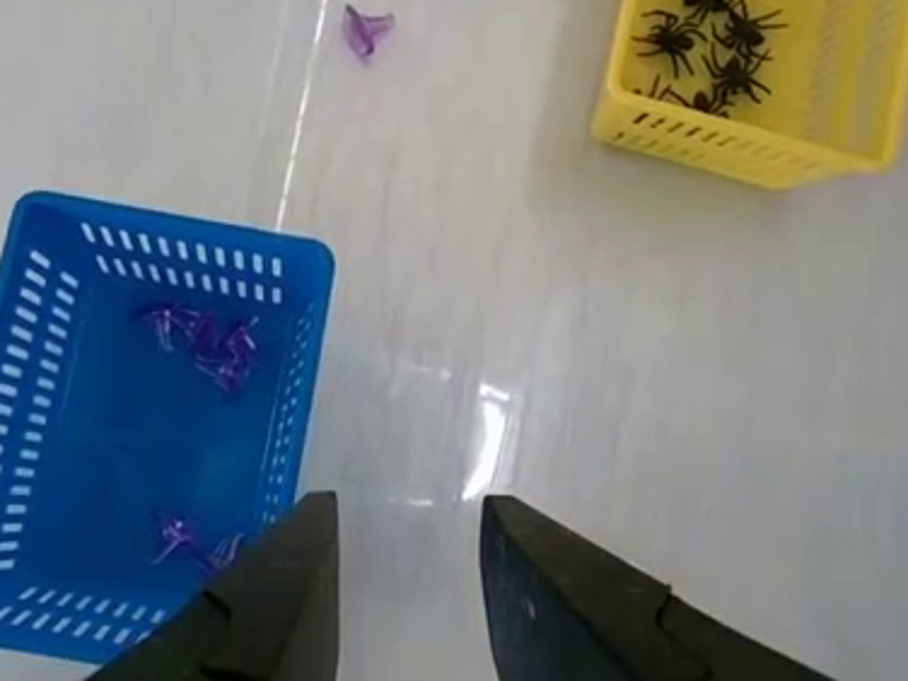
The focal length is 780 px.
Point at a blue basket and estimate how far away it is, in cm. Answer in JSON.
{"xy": [107, 443], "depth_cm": 31.3}
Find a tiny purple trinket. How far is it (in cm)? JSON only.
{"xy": [365, 30], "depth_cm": 34.4}
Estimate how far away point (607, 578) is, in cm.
7.9
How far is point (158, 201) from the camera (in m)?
0.332
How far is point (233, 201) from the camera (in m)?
0.333
